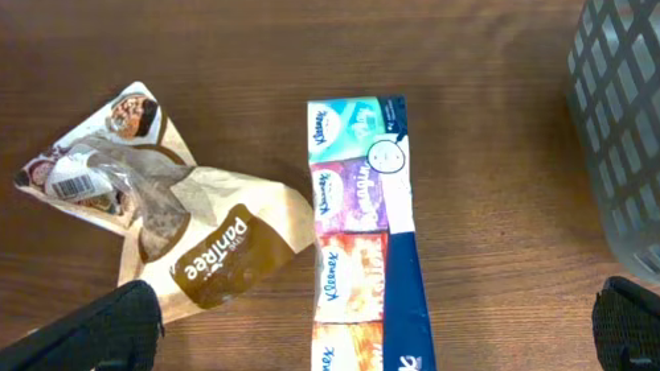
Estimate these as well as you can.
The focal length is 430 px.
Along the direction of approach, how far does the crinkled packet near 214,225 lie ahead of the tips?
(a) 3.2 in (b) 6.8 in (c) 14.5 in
(b)

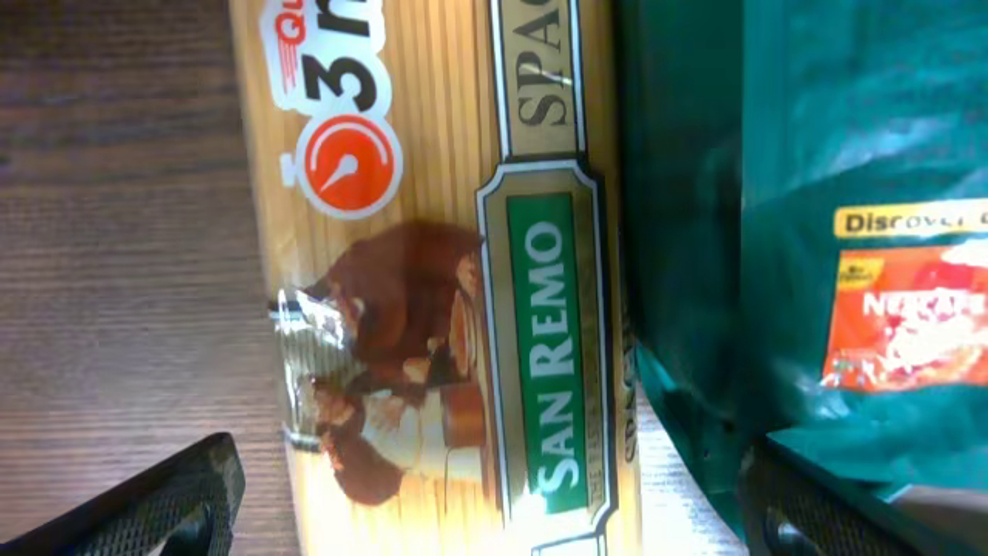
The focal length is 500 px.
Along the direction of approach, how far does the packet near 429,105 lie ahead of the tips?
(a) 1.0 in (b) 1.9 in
(a)

